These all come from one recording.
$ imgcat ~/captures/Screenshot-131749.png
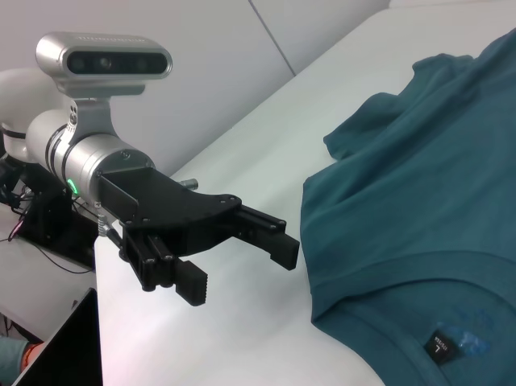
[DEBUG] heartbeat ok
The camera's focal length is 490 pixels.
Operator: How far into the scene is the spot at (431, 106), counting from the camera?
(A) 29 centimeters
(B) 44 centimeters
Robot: B
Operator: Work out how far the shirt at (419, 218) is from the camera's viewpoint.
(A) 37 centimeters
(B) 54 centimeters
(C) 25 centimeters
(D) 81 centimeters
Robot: A
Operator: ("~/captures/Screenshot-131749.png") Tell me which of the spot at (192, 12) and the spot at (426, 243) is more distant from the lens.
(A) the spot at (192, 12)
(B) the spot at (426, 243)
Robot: A
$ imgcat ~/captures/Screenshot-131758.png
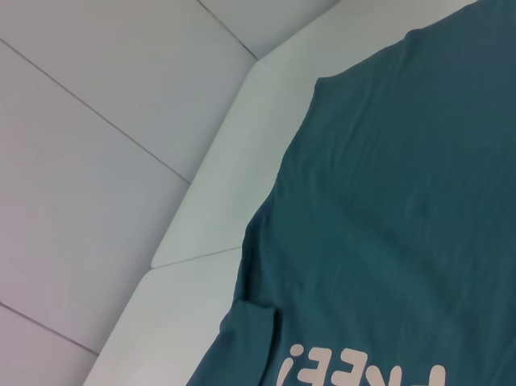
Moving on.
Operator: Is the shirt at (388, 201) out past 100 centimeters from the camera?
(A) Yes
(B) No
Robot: B
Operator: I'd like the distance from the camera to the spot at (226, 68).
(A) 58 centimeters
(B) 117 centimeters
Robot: B
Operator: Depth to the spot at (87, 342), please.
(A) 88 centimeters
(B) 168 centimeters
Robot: A
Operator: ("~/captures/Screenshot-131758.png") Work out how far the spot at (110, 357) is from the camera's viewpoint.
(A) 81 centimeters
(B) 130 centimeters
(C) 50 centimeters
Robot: A
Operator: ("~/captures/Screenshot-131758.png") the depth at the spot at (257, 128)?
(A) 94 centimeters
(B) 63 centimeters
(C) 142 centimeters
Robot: A
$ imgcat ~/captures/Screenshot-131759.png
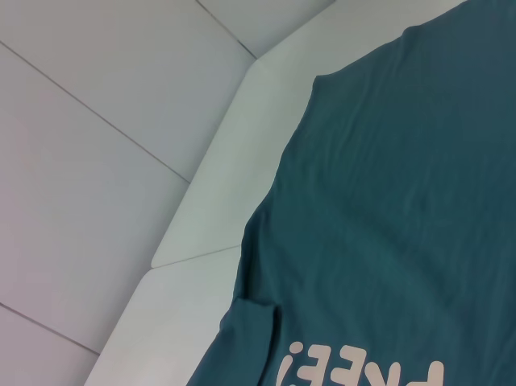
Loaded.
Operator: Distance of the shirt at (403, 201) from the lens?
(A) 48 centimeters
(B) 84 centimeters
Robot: A
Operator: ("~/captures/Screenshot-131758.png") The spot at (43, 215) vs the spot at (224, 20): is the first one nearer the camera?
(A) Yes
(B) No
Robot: A
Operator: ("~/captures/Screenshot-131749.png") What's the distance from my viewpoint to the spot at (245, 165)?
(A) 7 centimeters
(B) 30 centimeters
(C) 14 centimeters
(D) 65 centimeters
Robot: D
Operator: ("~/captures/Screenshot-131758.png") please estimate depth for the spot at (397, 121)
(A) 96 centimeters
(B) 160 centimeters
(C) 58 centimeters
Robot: C
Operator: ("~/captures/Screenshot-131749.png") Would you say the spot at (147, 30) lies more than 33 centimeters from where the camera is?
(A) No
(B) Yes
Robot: B
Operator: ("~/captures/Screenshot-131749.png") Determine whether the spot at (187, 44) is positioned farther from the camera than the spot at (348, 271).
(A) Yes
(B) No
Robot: A
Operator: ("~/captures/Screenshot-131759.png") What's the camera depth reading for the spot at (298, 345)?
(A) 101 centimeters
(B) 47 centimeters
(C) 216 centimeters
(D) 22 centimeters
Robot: B
